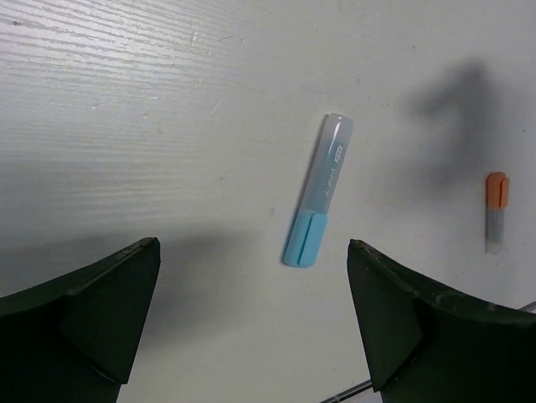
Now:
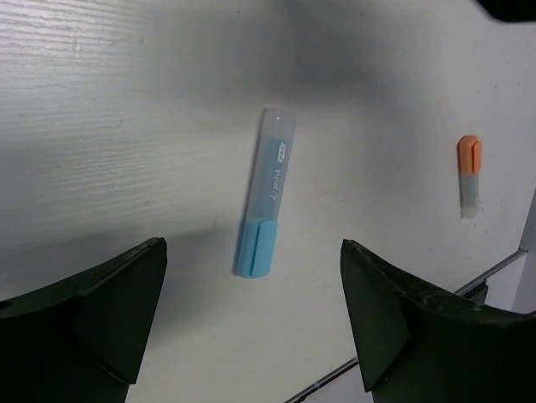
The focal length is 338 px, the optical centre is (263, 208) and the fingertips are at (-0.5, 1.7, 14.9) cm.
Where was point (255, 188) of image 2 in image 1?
[311, 183]
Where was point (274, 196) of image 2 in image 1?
[327, 192]
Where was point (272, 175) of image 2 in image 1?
[327, 173]
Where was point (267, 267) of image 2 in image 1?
[313, 258]
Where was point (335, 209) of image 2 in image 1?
[374, 218]
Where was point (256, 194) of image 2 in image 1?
[311, 188]
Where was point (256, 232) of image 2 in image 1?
[308, 223]
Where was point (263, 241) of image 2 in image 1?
[313, 233]
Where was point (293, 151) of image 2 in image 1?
[347, 155]
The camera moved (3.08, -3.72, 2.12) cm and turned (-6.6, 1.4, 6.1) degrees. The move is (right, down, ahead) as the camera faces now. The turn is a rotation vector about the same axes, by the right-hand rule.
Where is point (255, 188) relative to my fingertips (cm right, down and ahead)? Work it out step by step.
Match in image 1: (311, 183)
Lens distortion: small
With the camera's turn undone = (311, 183) rotated by (6.6, -1.4, -6.1) degrees = (298, 139)
Shift in y = 139 - 188 = -49 px
Pixels from centre = 139 - 208 = -69 px
Depth = (focal length * move down - pixels from centre * move ahead) / shift = (338 * (-3.72) - (-69) * 2.12) / (-49) = (-1257.36 - (-146.28)) / (-49) = -1111.08 / (-49) = 22.7 cm
Right of the camera = (x - centre x) * depth / focal length = (255 - 263) * 22.7 / 338 = -0.5 cm
Down from the camera = (y - centre y) * depth / focal length = (188 - 208) * 22.7 / 338 = -1.3 cm
Offset = (right, down, depth) - fingertips = (-0.5, -1.3, 22.7) - (-0.5, 1.7, 14.9) = (0.0, -3.0, 7.8) cm
Between the fingers? no
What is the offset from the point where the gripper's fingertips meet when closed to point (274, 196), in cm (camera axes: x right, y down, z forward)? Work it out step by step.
Match in image 1: (327, 192)
Lens distortion: small
With the camera's turn undone = (327, 192) rotated by (6.6, -1.4, -6.1) degrees = (315, 146)
Shift in y = 146 - 196 = -50 px
Pixels from centre = 146 - 208 = -62 px
Depth = (focal length * move down - pixels from centre * move ahead) / shift = (338 * (-3.72) - (-62) * 2.12) / (-50) = (-1257.36 - (-131.44)) / (-50) = -1125.92 / (-50) = 22.5 cm
Right of the camera = (x - centre x) * depth / focal length = (274 - 263) * 22.5 / 338 = 0.7 cm
Down from the camera = (y - centre y) * depth / focal length = (196 - 208) * 22.5 / 338 = -0.8 cm
Offset = (right, down, depth) - fingertips = (0.7, -0.8, 22.5) - (-0.5, 1.7, 14.9) = (1.2, -2.5, 7.6) cm
Between the fingers? no
